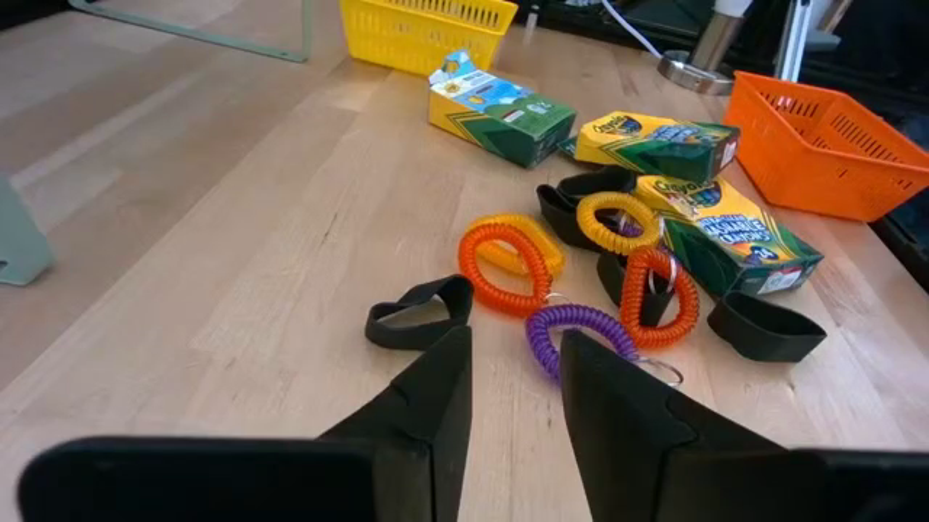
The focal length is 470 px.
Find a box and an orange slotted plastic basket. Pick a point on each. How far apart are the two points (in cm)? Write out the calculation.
Box: at (485, 109), depth ≈ 41.0 cm
Orange slotted plastic basket: at (831, 161), depth ≈ 40.4 cm
Difference across the image ≈ 30.4 cm
Depth difference = 41.0 − 40.4 = 0.6 cm
Straight-line distance = √(difference across the image² + depth difference²) = √(30.4² + 0.6²) = 30.4 cm
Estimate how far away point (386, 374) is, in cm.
23.7
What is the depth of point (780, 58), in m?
0.578
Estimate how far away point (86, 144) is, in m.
0.338
